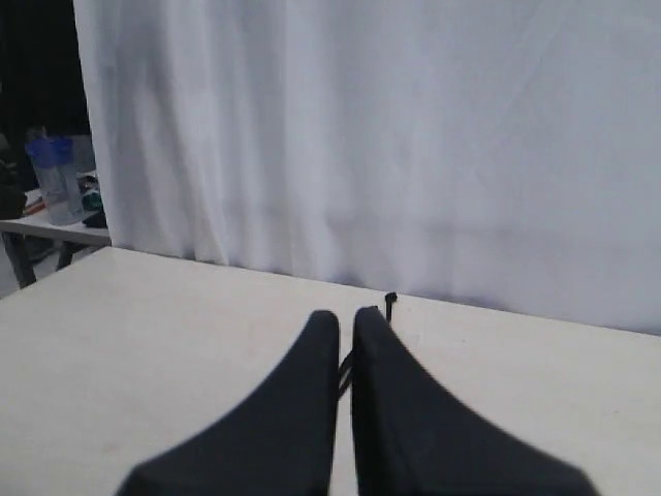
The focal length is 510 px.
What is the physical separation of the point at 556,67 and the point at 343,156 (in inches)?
11.47

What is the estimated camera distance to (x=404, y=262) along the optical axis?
77.5 cm

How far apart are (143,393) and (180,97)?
428 mm

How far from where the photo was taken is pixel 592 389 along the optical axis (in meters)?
0.56

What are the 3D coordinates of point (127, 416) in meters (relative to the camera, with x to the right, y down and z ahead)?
(-0.218, 0.202, 0.554)

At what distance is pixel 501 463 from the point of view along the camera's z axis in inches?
2.26

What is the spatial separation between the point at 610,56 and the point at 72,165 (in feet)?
3.47

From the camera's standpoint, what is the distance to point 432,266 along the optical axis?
2.494 feet

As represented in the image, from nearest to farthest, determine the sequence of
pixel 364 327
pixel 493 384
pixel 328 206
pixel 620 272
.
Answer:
1. pixel 364 327
2. pixel 493 384
3. pixel 620 272
4. pixel 328 206

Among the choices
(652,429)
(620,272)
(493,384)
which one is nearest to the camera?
(652,429)

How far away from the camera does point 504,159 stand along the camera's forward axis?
651mm

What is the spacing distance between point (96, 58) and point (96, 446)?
1.939 ft

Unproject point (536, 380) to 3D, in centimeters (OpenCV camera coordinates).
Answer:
(23.4, 17.0, 57.9)

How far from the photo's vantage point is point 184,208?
2.877 feet

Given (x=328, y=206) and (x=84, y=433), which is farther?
(x=328, y=206)

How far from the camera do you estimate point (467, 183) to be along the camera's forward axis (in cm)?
68.3

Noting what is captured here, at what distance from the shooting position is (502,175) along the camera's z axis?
66.0cm

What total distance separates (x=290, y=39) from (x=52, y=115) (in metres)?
0.71

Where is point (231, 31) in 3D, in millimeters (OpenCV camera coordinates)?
(-137, -278, 719)

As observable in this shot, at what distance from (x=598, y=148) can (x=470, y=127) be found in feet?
0.49

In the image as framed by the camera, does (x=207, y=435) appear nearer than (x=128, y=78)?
Yes

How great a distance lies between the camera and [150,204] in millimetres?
906

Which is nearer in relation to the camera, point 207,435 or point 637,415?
point 207,435
